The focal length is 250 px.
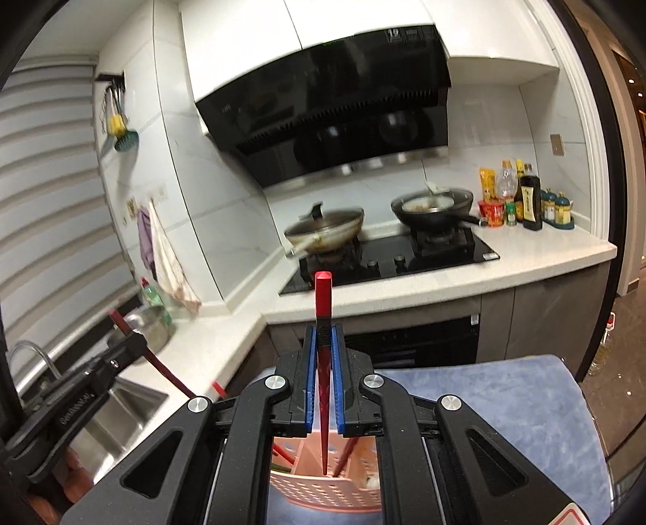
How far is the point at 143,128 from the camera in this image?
600 millimetres

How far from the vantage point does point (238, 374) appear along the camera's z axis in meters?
0.614

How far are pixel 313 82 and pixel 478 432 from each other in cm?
90.4

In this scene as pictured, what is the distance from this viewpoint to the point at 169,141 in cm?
62.1

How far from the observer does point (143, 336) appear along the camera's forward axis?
15.2cm

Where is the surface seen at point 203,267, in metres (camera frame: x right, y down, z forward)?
(-0.408, -0.012, 0.774)

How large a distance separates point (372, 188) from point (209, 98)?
2.670 ft

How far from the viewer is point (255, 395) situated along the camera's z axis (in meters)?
0.067

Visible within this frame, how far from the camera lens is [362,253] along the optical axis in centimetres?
100.3

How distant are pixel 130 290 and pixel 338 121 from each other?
1.129 meters

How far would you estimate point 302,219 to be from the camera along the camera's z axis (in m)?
1.025

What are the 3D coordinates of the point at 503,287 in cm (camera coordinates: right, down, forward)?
(50.8, 4.6, 57.7)

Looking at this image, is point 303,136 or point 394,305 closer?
point 394,305

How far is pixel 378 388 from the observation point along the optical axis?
0.228ft

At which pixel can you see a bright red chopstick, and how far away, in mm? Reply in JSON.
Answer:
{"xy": [323, 299], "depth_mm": 111}

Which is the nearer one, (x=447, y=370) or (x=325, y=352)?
(x=325, y=352)

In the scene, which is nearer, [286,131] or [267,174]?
[286,131]

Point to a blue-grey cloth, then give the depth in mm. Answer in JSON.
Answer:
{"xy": [504, 399], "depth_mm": 302}

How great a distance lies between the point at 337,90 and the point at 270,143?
0.376 metres
